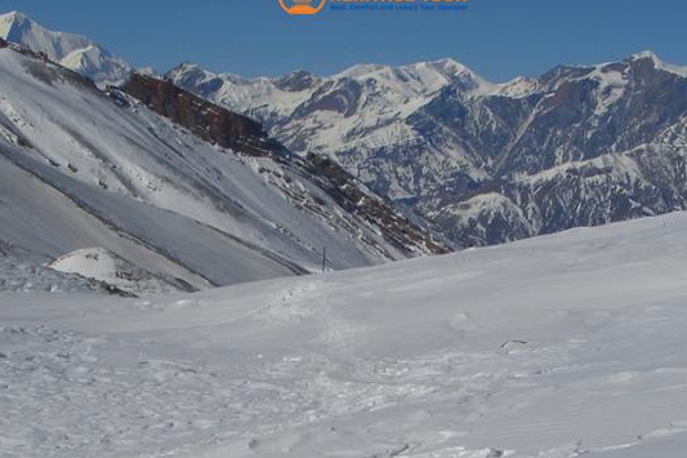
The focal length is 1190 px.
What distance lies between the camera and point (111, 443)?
52.1 feet

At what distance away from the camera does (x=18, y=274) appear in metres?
33.7

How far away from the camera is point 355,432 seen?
12.3 meters

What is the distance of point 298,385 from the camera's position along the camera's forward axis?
1939cm

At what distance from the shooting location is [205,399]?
1847 cm

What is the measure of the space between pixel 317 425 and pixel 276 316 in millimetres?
11702

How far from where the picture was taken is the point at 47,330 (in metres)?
23.6

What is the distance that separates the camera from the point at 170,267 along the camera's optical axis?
6298 cm

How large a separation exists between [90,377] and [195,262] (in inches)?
2037

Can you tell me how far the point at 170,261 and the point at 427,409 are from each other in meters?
53.3

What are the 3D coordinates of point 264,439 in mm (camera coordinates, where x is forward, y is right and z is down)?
(12409, -834, 2219)

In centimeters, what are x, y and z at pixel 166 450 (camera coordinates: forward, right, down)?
(1487, -224, 281)

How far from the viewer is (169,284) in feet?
164

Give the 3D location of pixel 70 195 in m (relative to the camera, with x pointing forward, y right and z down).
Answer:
(71.00, -16.26, -1.95)

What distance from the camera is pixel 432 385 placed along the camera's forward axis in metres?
18.2

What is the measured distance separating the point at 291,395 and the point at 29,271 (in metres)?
17.9
